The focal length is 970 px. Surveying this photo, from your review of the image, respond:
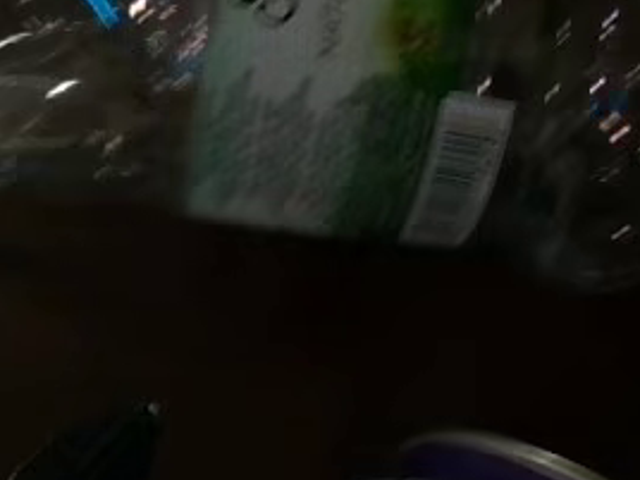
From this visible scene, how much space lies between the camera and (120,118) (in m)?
0.170

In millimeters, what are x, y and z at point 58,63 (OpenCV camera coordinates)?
(-45, -30, 170)

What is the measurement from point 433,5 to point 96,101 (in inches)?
2.35

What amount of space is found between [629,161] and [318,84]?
58 millimetres

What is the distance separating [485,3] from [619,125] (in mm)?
32

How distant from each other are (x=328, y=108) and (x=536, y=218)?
4.4 centimetres

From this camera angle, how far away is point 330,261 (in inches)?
7.42

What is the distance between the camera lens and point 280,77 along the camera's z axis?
15.9 centimetres

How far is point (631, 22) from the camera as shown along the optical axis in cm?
17.1

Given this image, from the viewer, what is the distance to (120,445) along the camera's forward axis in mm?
97

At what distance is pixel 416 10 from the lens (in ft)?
0.524

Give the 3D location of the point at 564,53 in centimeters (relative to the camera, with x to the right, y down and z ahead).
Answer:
(4.2, -3.2, 16.6)

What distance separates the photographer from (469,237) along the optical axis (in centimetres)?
18.0

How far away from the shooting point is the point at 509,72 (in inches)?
6.43
